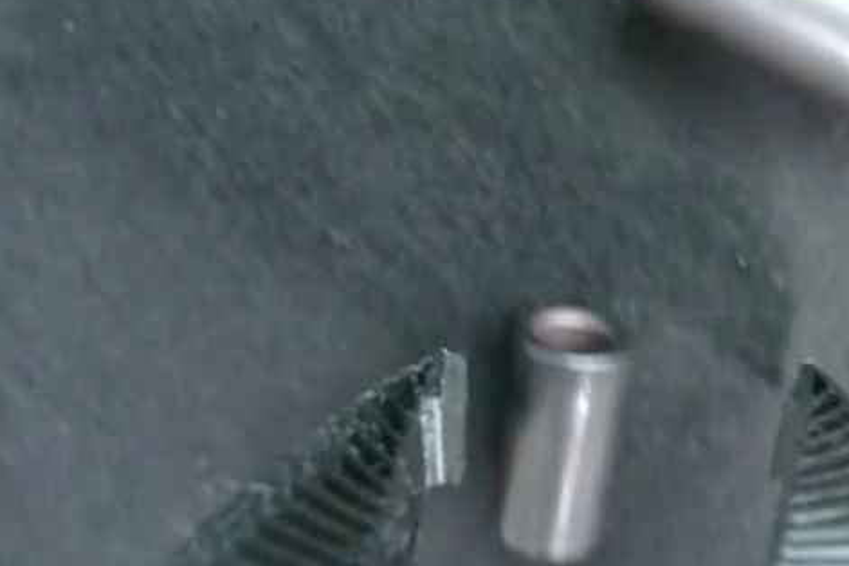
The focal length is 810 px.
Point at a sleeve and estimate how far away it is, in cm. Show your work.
Pixel: (563, 429)
Edges: (548, 561), (581, 307)
Apparent size = √((581 − 548)² + (561 − 307)²) = 256 px
Actual size ≈ 4.1 cm
Distance from the camera = focal length × actual size ÷ apparent size = 810 × 4.1 ÷ 256 = 13.0 cm
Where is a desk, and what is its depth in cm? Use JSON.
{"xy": [200, 101], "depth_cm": 11.4}
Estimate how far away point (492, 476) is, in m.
0.14
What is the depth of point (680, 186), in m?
0.12
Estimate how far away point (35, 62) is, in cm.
11.2
